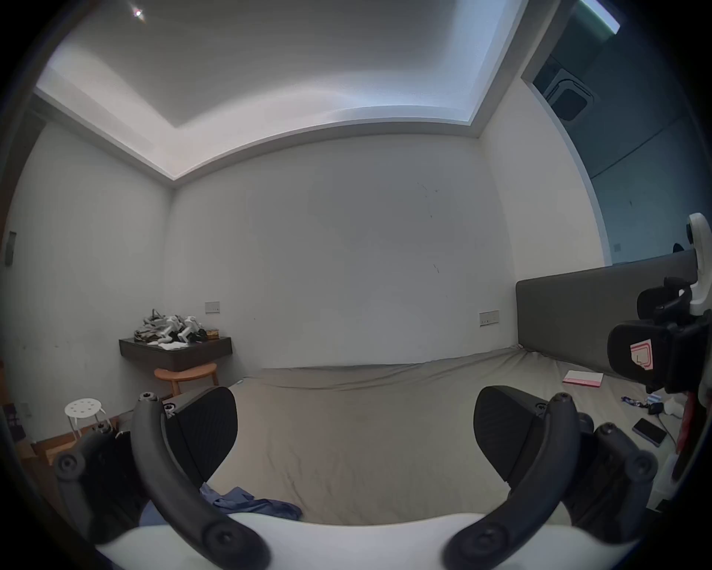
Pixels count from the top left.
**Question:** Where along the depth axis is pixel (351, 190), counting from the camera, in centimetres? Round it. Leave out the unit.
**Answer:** 150

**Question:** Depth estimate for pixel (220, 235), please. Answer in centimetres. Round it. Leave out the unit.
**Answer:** 156

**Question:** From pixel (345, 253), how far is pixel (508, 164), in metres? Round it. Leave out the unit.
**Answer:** 1.48

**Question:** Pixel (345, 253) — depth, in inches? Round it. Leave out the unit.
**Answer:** 58

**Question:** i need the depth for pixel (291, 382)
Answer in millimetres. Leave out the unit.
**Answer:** 1170

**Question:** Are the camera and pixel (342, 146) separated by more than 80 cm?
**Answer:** yes

